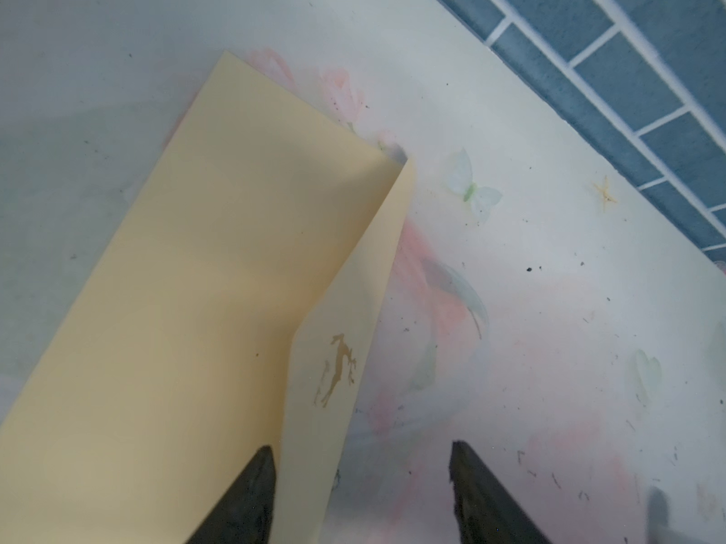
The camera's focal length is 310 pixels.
In camera coordinates, the envelope near <199, 306> has a depth of 12 cm.
Pixel <382, 363> has a depth from the camera of 15 cm.
The picture puts pixel <234, 291> at a depth of 13 cm.
Looking at pixel <480, 171> and pixel <242, 130>, the camera sits closer to pixel <242, 130>.
The depth at pixel <540, 188> is 23 cm.
The 3D distance between pixel <382, 363> and the envelope near <199, 306> comes to 8 cm.
Of pixel <22, 32> and pixel <397, 127>, the one farther from the camera is pixel <397, 127>.
